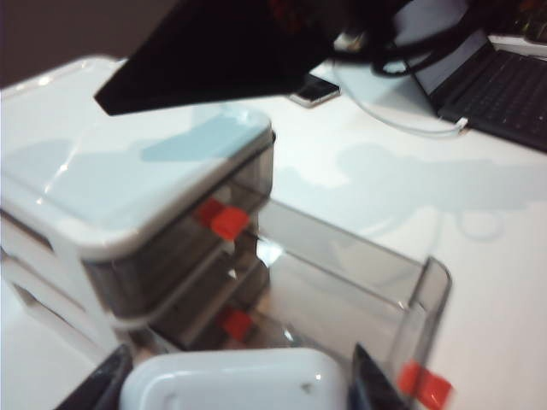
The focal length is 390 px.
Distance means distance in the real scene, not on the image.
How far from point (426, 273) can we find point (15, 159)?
30.9 centimetres

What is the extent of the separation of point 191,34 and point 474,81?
567 millimetres

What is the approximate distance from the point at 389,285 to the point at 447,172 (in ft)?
0.622

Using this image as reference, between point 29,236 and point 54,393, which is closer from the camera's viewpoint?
point 29,236

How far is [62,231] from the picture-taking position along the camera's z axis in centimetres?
16.2

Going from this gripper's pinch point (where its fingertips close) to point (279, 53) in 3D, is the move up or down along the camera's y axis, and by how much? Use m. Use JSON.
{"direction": "up", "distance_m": 0.098}

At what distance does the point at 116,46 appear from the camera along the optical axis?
60.2 cm

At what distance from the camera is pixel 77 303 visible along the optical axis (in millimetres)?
213

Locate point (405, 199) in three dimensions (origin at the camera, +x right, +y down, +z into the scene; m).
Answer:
(0.133, -0.007, 0.415)

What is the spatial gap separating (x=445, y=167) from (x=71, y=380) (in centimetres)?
42.1

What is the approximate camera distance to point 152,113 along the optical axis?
23.5 cm

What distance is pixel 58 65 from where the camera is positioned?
55.6 cm

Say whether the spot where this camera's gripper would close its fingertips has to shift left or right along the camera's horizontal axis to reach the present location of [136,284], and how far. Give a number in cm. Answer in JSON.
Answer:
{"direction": "left", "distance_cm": 6.1}

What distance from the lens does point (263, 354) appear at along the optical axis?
0.302ft

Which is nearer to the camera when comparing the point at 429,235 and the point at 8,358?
the point at 8,358

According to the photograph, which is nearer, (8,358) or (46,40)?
(8,358)

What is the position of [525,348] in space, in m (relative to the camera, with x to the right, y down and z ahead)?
(0.182, 0.107, 0.290)

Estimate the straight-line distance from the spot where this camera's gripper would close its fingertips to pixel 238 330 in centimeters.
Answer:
20.6

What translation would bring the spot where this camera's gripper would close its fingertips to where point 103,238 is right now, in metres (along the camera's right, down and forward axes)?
(-0.064, -0.024, 0.066)

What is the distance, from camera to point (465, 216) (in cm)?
39.5

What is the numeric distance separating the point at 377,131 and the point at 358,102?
81 millimetres

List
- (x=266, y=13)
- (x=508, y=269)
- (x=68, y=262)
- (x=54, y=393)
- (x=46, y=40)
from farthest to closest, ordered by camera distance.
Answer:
(x=46, y=40)
(x=508, y=269)
(x=54, y=393)
(x=68, y=262)
(x=266, y=13)

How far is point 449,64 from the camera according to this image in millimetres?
575

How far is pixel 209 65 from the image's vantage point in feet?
0.510

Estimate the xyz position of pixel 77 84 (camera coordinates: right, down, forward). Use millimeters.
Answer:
(-135, -80, 259)

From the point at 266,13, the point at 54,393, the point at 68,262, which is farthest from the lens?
the point at 54,393

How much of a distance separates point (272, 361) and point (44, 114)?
0.214 meters
